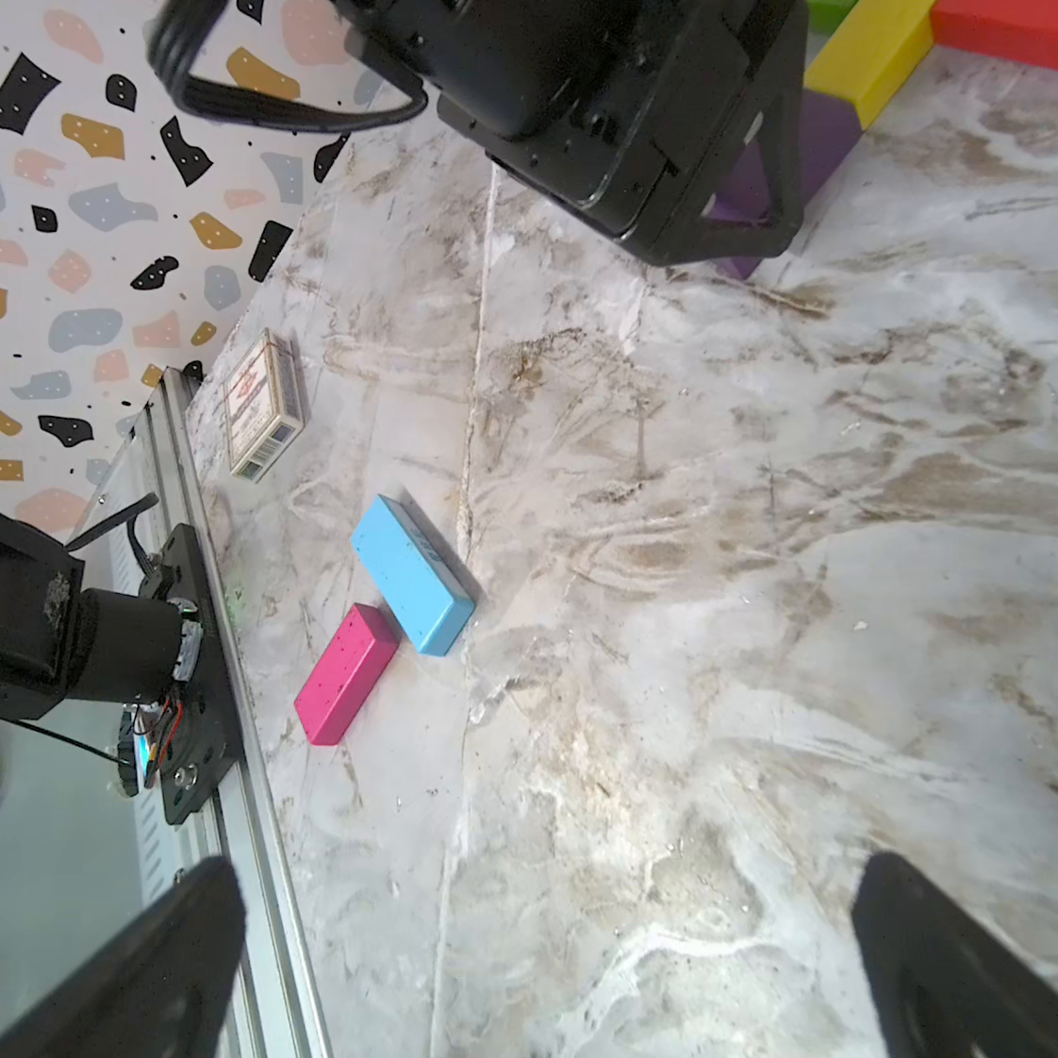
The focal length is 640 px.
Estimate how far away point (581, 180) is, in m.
0.155
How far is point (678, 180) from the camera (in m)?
0.159
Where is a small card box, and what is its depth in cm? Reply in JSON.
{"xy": [263, 417], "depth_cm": 41.4}
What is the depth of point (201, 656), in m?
0.400
